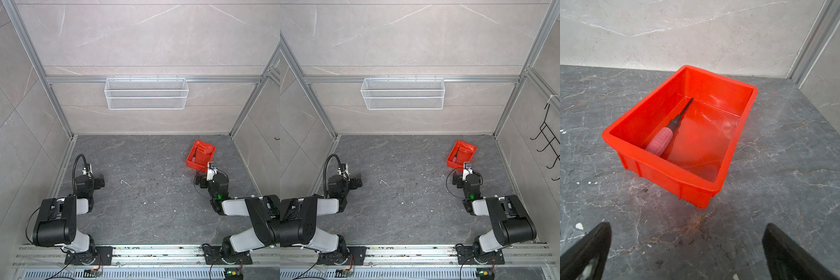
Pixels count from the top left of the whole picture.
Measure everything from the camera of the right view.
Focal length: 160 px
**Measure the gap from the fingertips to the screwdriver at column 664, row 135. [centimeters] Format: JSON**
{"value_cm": 13.9}

